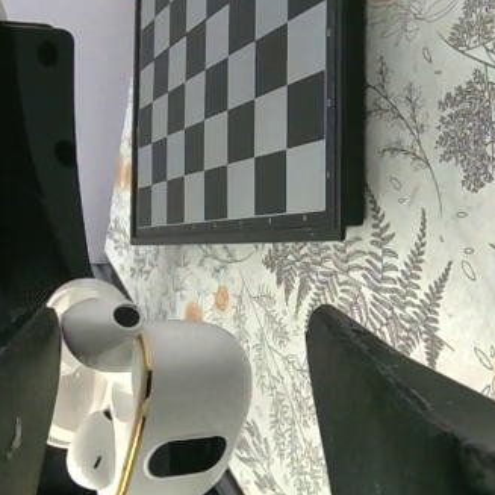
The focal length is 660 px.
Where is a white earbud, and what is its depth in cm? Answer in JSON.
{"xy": [93, 450], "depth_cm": 15.4}
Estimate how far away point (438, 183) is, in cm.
28.4
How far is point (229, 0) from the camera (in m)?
0.429
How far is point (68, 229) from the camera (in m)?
0.195
